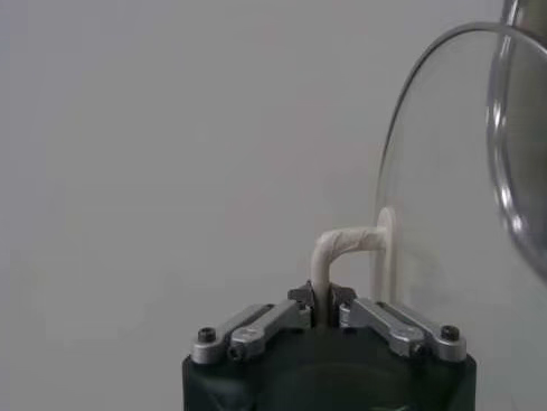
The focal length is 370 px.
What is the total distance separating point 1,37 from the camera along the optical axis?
0.562 meters

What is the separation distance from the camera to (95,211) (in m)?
0.562

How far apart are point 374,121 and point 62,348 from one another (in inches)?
22.55

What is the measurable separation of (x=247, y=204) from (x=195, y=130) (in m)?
0.133

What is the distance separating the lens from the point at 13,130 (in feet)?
1.850

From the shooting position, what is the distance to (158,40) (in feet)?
1.794

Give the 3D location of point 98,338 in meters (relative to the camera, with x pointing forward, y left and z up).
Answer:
(0.563, 0.259, -0.198)

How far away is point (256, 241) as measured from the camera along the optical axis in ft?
1.808

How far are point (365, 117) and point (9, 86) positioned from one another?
1.722ft

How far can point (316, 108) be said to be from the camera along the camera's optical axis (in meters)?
0.539

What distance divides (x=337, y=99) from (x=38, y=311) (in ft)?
1.782

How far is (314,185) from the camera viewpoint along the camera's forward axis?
54.3cm

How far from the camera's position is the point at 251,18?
53.5 cm

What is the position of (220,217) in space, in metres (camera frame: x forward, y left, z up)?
(0.553, 0.077, -0.018)

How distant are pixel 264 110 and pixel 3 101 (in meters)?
0.384

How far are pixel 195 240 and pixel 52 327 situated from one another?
0.250 m

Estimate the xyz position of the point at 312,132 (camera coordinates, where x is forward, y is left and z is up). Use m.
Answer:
(0.540, -0.058, 0.107)

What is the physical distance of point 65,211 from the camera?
56.4 centimetres
